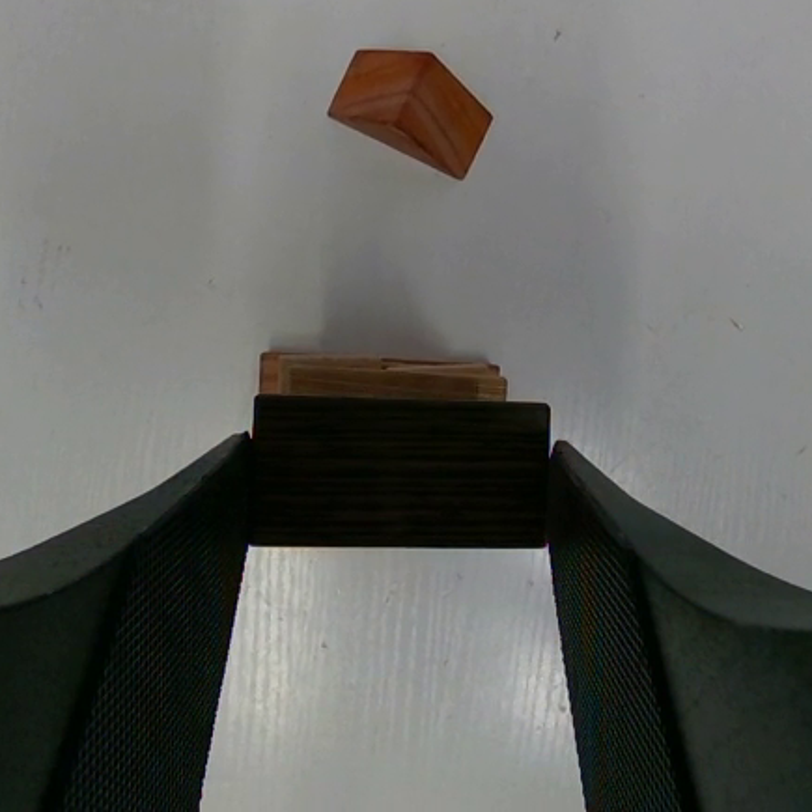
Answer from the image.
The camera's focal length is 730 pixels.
<question>Out of the dark brown rectangular wooden block near 350,471 and the small reddish-brown block near 400,98, which is closer to the end effector?</question>
<answer>The dark brown rectangular wooden block</answer>
